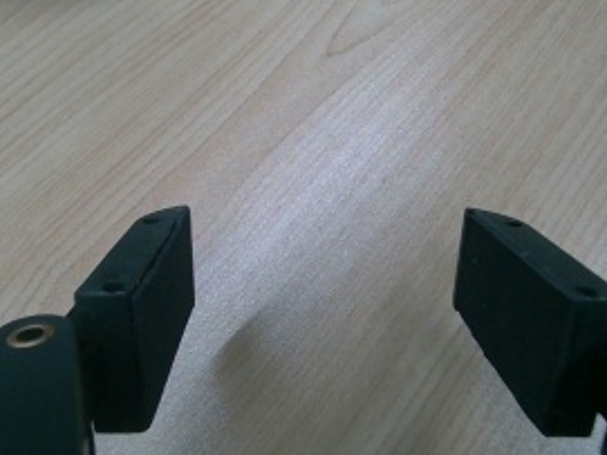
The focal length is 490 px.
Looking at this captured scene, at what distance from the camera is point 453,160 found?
0.14 meters

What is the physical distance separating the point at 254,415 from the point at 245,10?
0.455 feet

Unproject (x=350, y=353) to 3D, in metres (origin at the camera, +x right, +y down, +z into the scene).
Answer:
(0.011, 0.029, 0.114)

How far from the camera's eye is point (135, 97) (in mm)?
158

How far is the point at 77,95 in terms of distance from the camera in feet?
0.53

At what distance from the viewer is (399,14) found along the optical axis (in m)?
0.17

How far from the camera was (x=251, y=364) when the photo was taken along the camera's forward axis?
114 mm

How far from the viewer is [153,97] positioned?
0.16 m

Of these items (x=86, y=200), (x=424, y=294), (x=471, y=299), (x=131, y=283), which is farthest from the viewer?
(x=86, y=200)

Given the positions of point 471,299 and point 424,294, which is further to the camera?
point 424,294

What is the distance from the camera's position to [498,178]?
133 millimetres

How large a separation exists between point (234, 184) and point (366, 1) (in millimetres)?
87

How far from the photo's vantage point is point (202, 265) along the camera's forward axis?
0.13 meters

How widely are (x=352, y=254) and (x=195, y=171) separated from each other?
0.172 ft

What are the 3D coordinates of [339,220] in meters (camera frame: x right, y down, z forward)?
(0.009, -0.002, 0.130)

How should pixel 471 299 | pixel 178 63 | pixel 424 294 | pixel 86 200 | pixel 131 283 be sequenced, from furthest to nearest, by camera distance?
pixel 178 63 > pixel 86 200 > pixel 424 294 > pixel 471 299 > pixel 131 283

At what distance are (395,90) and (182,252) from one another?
9.1cm

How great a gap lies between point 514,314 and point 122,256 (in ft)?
0.21

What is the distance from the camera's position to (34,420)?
0.05 m

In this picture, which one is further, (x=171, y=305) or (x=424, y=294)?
(x=424, y=294)

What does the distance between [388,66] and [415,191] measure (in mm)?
48

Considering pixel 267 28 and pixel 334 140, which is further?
pixel 267 28

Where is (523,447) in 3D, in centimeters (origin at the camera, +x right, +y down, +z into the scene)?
(4.5, 4.5, 10.2)
